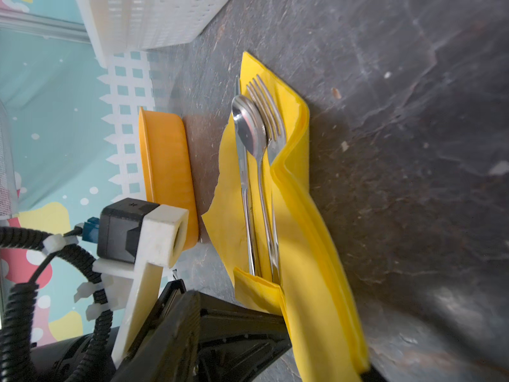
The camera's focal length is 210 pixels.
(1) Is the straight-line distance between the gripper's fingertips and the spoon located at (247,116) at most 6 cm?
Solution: No.
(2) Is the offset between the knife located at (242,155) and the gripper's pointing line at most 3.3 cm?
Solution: Yes.
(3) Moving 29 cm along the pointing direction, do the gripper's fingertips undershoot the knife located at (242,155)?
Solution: No.
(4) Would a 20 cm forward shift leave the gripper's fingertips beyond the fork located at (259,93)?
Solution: Yes.
